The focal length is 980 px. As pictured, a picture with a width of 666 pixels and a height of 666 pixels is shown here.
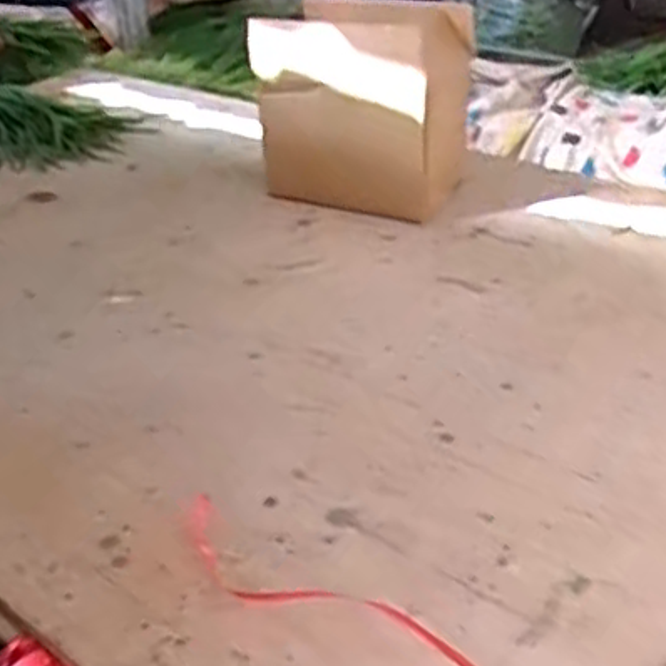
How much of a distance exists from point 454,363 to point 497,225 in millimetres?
306

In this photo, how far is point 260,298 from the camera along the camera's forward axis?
1.024m

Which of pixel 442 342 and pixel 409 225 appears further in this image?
pixel 409 225

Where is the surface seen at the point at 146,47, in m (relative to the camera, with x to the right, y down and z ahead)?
(-0.546, -0.836, 2.813)

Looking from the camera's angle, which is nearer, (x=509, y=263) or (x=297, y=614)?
(x=297, y=614)

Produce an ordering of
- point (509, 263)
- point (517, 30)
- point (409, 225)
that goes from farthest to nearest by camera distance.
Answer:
point (517, 30) > point (409, 225) > point (509, 263)

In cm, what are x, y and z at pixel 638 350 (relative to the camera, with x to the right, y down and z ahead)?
(26.7, 1.5, 87.7)

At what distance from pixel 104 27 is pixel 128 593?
7.800 feet

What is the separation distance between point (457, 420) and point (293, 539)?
182mm

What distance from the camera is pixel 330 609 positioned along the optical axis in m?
0.623

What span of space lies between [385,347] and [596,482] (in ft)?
0.834

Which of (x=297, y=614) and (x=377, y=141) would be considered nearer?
(x=297, y=614)

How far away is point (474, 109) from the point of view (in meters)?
1.911

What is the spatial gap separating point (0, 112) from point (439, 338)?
3.024 ft

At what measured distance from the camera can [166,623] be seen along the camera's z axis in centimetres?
61.4

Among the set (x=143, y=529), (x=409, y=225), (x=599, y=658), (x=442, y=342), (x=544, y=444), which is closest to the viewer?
(x=599, y=658)

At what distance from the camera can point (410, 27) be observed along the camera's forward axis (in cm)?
107.1

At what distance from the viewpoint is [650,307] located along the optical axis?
94.4 centimetres

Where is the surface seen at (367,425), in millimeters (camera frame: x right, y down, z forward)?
(28, 76, 807)

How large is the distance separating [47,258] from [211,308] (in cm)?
23.2

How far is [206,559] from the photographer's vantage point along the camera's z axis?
0.658 metres

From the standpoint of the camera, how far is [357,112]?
3.613 feet

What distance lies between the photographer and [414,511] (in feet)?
2.341
